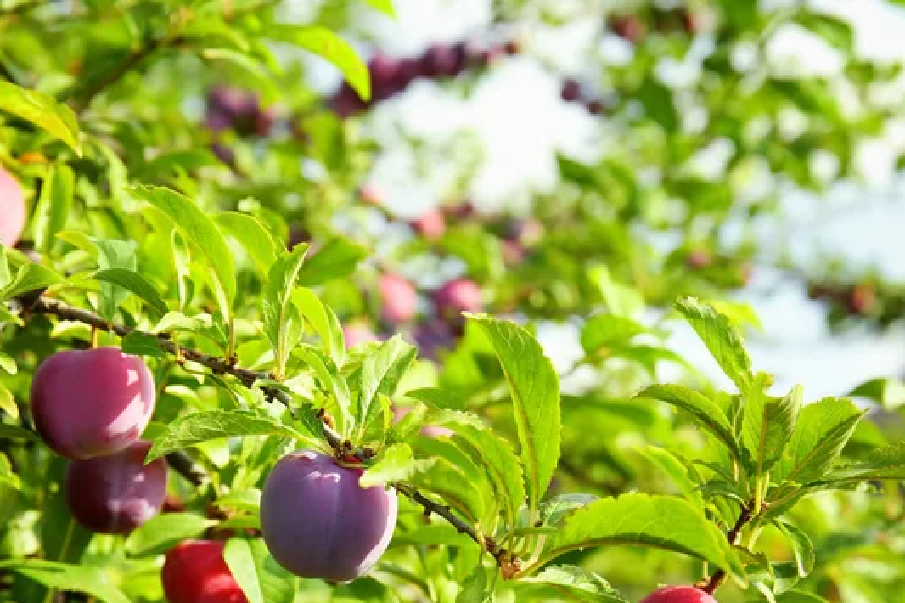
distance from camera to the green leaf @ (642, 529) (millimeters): 571
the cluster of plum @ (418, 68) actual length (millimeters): 222
